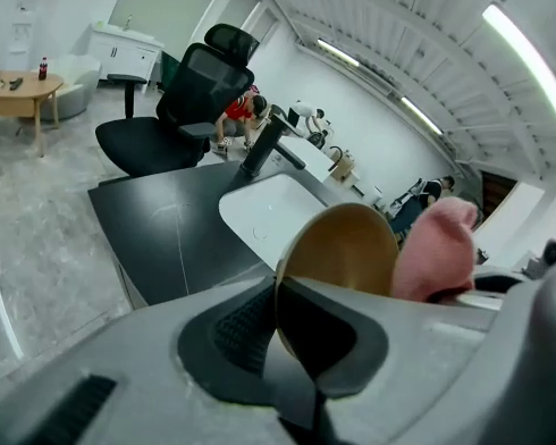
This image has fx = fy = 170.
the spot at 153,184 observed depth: 0.26 m.
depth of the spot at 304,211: 0.68 m.
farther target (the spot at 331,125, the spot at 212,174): The spot at 331,125.
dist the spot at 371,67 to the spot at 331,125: 1.83 m.
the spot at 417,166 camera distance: 3.63 m.
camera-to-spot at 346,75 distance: 3.27 m.
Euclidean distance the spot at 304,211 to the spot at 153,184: 0.53 m.
